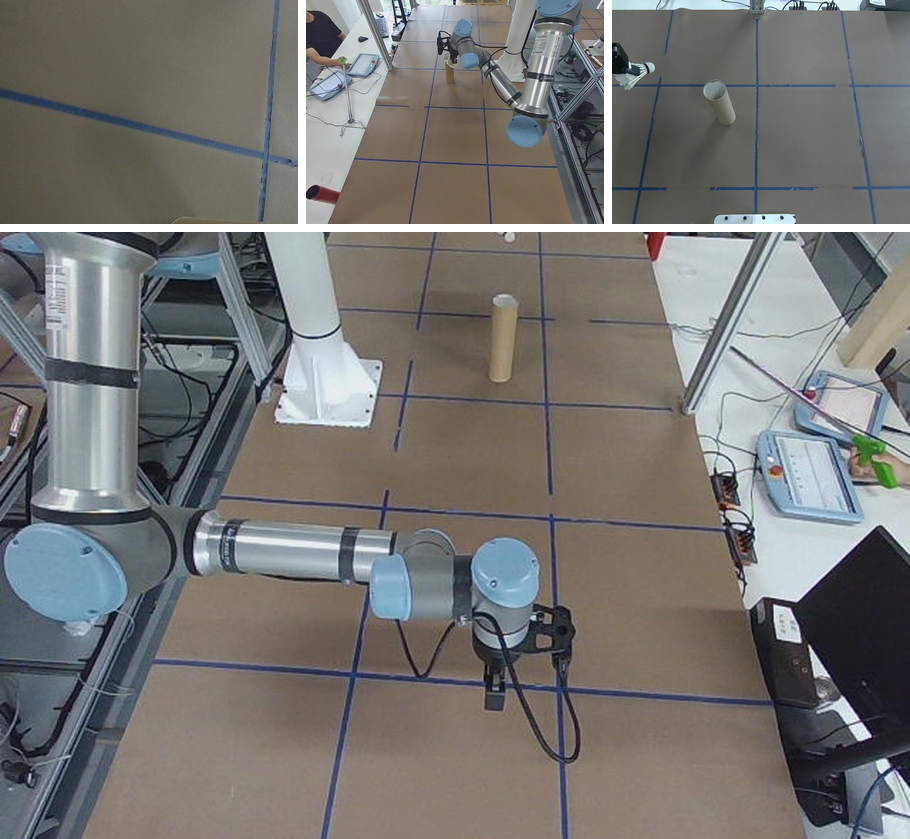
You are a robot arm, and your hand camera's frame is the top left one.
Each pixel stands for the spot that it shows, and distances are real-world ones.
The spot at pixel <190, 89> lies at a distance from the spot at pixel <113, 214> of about 19cm.
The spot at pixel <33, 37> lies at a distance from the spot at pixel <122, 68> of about 11cm.
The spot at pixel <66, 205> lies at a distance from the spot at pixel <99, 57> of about 18cm.
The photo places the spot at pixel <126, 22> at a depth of 55cm.
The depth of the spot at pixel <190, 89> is 57cm.
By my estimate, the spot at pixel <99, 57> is 52cm from the camera.
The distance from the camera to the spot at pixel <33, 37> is 50cm.
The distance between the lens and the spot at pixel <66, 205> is 47cm.
